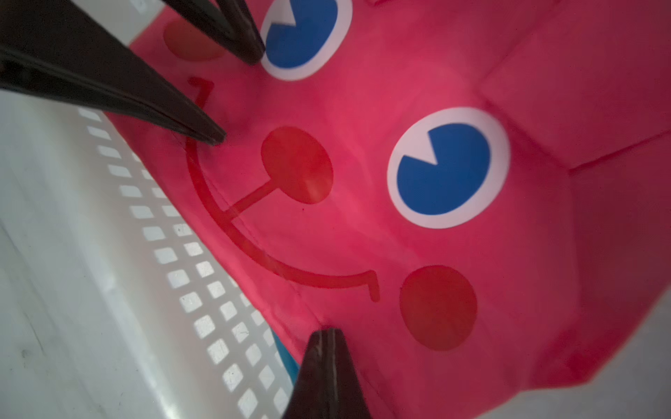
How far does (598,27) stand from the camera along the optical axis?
0.069 meters

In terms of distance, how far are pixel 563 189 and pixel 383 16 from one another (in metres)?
0.094

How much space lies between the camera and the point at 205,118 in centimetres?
9.3

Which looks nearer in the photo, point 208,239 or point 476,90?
point 476,90

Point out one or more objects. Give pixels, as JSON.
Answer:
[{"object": "basket", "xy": [163, 254]}]

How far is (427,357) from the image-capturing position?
0.103 meters

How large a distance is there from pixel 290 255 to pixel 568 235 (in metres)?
0.109

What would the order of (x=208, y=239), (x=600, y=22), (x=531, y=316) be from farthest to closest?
1. (x=208, y=239)
2. (x=531, y=316)
3. (x=600, y=22)

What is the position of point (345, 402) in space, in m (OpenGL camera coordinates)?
(0.004, -0.046, -0.061)

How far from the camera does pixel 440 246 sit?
0.327 ft

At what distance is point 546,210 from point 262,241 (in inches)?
4.63

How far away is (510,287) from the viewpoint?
0.091 m

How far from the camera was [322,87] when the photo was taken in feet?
0.354

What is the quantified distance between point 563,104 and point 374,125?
63mm

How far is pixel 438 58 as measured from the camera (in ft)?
0.307

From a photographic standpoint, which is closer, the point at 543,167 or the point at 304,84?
the point at 543,167

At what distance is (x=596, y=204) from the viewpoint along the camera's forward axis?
79 millimetres

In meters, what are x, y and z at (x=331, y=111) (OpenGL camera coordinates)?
(0.001, 0.042, -0.107)
